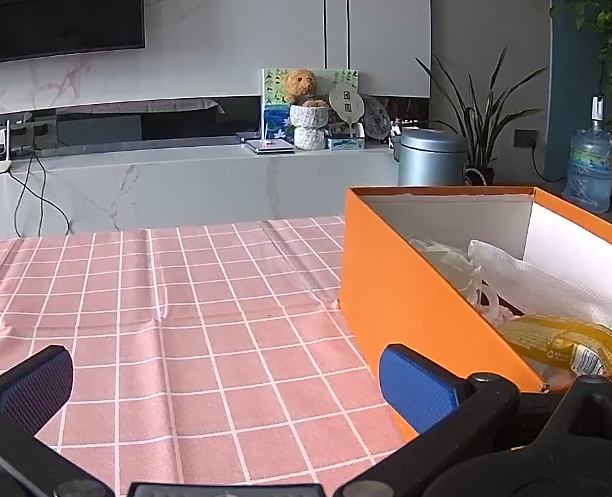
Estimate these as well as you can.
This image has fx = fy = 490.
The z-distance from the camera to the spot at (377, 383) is 35.5 cm.
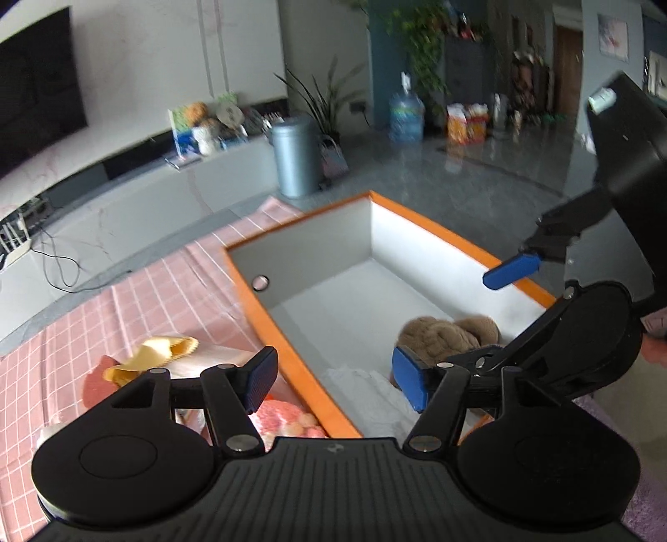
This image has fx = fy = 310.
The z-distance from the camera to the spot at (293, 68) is 161.4 cm.
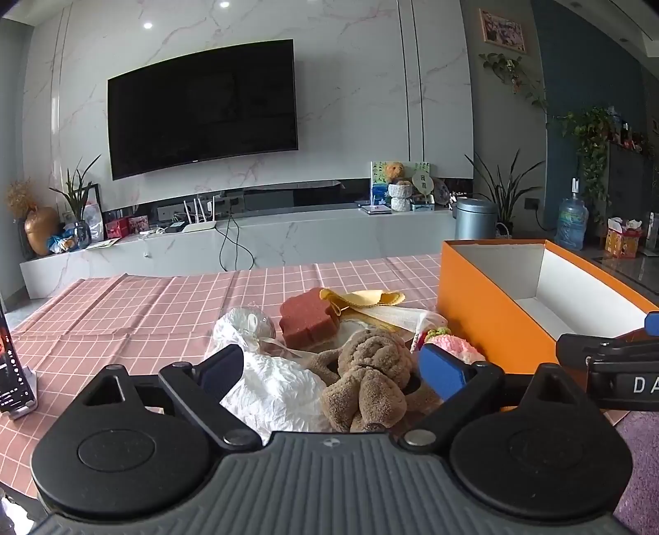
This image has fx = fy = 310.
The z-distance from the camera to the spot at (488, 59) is 157.4 cm.
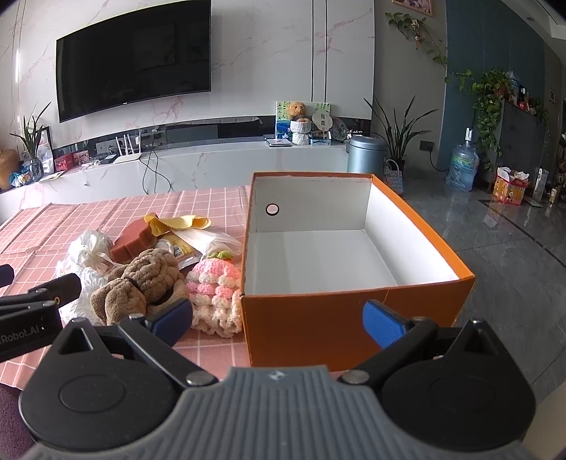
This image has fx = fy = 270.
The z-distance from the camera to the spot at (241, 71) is 152.4 cm.
